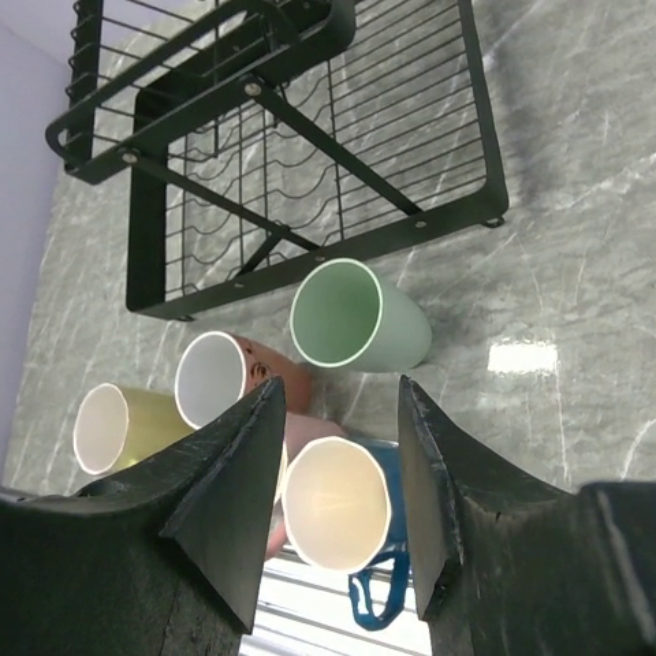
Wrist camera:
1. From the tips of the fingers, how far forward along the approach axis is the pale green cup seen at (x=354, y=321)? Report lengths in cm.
19.5 centimeters.
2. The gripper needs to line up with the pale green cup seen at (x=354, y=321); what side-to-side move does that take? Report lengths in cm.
0.1 centimeters right.
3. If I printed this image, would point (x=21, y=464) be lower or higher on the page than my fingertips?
Lower.
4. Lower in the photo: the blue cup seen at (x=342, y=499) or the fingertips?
The blue cup seen at (x=342, y=499).
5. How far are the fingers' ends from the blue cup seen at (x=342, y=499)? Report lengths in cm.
22.9 centimeters.
